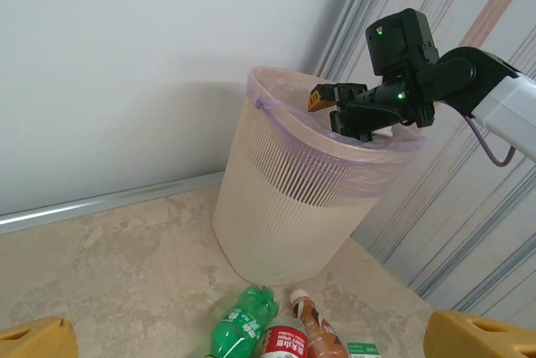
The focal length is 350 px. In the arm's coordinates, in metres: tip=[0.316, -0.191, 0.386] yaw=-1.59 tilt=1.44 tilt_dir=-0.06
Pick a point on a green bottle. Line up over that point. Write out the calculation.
Green bottle: pixel (238, 333)
Going straight down, the gripper lands: below the picture
Gap right in the picture ≈ 0.092 m
Gap up in the picture ≈ 0.225 m
Picture right, in the arm's axes = (cos(yaw), sin(yaw)) = (cos(-1.59), sin(-1.59)) = (-0.019, -1.000)
Picture up, in the arm's axes = (-sin(yaw), cos(yaw)) = (1.000, -0.019)
Move = gap right * picture right + gap up * picture up = 0.092 * (-0.019, -1.000) + 0.225 * (1.000, -0.019) = (0.223, -0.096) m
Target = tip + move = (0.316, -0.191) + (0.223, -0.096) = (0.539, -0.287) m
Distance to move = sqrt(0.223^2 + (-0.096)^2) = 0.243 m
Lined up before the move (within 0.02 m)? 0.243 >= 0.02, so no
